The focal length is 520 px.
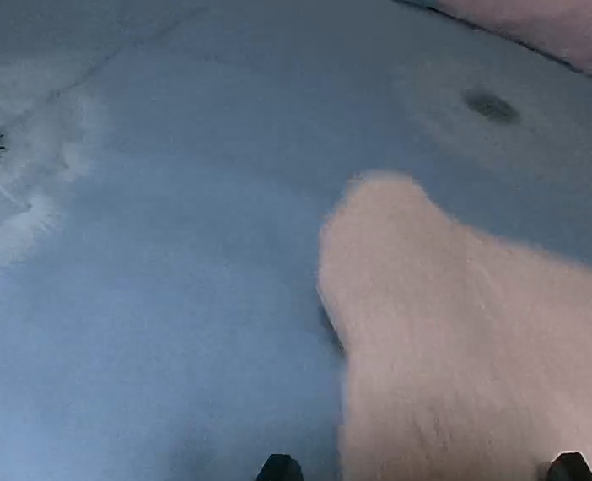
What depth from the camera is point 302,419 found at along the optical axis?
0.174 m

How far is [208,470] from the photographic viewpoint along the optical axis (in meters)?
0.155

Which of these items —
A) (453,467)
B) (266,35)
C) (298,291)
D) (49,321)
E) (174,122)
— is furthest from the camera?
(266,35)

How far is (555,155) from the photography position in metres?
0.350

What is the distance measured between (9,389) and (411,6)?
49.3 centimetres

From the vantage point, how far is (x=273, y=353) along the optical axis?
0.625 ft

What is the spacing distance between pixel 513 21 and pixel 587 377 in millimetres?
435

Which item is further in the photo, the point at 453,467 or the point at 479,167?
the point at 479,167

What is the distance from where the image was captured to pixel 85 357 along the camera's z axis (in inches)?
6.91

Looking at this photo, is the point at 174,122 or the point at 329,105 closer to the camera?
the point at 174,122

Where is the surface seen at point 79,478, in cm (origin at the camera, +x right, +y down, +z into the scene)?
(-7.5, 7.1, 14.5)

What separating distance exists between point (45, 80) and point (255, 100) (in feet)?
0.448

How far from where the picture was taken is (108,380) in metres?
0.171

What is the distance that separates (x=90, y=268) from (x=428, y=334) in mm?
137

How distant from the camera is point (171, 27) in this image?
1.175 feet

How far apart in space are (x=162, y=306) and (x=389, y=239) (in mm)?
91

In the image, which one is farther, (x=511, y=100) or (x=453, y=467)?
(x=511, y=100)

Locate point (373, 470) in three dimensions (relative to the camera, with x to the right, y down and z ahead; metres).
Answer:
(0.019, 0.060, 0.124)

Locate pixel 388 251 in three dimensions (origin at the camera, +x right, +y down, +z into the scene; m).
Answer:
(0.034, 0.004, 0.186)

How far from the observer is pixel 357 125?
0.311 meters

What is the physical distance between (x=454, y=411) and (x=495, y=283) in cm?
6.8

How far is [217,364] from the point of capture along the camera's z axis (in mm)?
183

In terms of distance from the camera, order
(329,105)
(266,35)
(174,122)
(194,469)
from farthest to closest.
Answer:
(266,35), (329,105), (174,122), (194,469)
